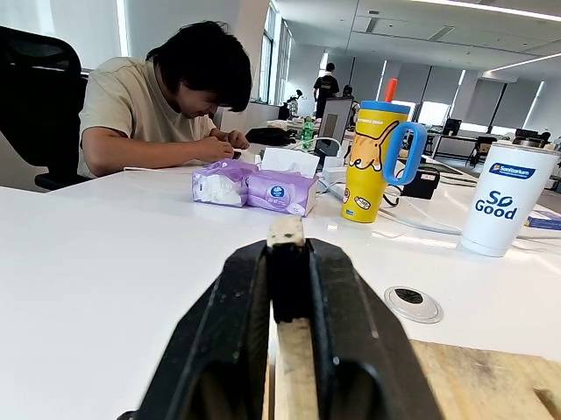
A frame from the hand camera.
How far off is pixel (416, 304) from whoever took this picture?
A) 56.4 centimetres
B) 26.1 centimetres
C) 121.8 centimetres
B)
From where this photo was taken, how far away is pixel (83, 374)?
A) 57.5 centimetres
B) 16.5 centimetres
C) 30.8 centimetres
B)
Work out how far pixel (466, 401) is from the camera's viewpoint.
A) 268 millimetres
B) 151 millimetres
B)
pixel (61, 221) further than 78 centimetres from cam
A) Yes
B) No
B)
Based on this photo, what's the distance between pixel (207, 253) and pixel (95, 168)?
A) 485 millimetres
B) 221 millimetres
A)
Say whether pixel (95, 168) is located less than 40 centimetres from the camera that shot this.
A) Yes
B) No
B)
